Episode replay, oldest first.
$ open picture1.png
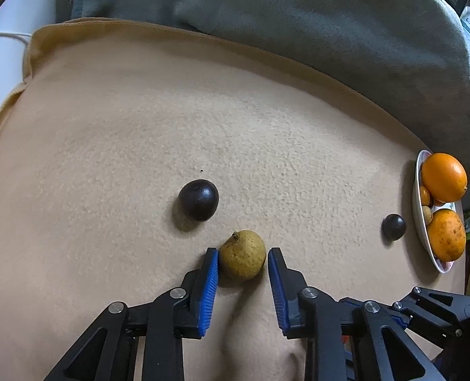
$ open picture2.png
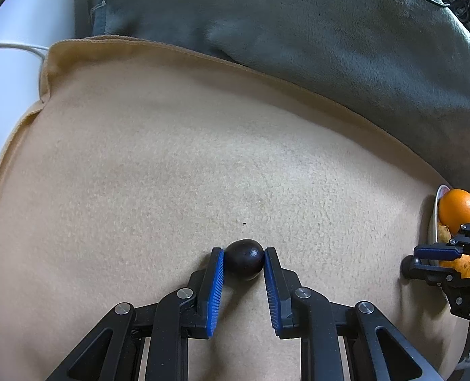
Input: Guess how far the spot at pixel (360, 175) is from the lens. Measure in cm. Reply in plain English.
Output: The camera sees the spot at pixel (360, 175) at a depth of 17.9 cm.
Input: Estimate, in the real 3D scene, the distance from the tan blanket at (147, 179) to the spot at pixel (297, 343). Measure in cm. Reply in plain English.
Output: The segment joining the tan blanket at (147, 179) and the spot at pixel (297, 343) has a length of 15.7 cm.
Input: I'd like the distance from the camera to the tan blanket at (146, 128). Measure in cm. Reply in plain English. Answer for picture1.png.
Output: The estimated depth of the tan blanket at (146, 128) from the camera is 13.4 cm.
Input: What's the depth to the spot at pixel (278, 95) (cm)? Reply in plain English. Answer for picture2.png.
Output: The distance from the camera to the spot at pixel (278, 95) is 18.4 cm.
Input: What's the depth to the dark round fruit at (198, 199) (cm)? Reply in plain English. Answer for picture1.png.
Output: The picture puts the dark round fruit at (198, 199) at a depth of 11.1 cm.
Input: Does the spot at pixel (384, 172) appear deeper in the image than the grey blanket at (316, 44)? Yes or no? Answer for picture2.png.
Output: Yes.
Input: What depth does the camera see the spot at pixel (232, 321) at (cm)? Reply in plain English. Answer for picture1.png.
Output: Judging by eye, the spot at pixel (232, 321) is 11.2 cm from the camera.
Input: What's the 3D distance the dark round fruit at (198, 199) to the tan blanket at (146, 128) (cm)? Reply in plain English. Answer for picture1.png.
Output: In the real scene, the dark round fruit at (198, 199) and the tan blanket at (146, 128) are separated by 7.0 cm, point to point.
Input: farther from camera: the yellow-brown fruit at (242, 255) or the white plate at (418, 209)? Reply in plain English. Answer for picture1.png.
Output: Of the yellow-brown fruit at (242, 255) and the white plate at (418, 209), the camera is farther from the white plate.
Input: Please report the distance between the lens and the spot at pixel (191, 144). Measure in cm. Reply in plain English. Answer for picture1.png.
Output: The distance from the camera to the spot at pixel (191, 144) is 14.0 cm.
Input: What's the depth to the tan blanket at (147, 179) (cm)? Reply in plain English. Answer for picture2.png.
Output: The estimated depth of the tan blanket at (147, 179) from the camera is 13.0 cm.
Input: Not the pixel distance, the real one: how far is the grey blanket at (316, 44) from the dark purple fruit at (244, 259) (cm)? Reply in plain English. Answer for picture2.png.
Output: The distance separating the grey blanket at (316, 44) and the dark purple fruit at (244, 259) is roughly 16.7 cm.
